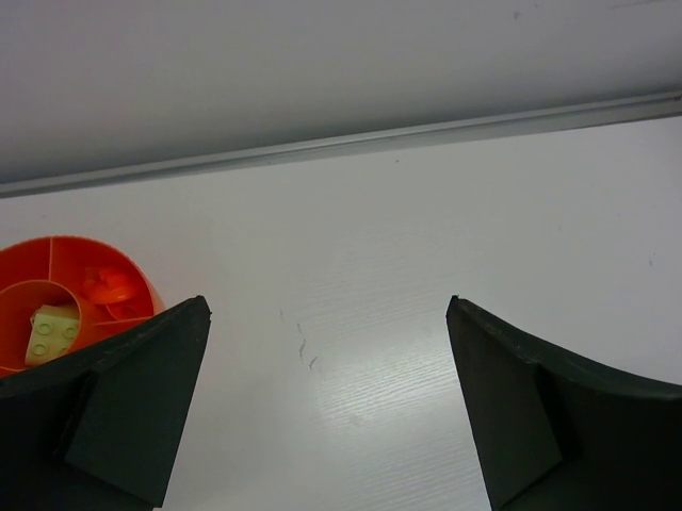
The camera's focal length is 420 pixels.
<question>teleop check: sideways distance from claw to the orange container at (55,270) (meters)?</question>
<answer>0.215 left</answer>
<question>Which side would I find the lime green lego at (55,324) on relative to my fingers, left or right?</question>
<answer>left</answer>
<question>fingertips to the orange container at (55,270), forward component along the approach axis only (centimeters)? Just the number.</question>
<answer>11.6</answer>
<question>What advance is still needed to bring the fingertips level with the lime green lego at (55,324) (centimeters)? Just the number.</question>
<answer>7.2</answer>
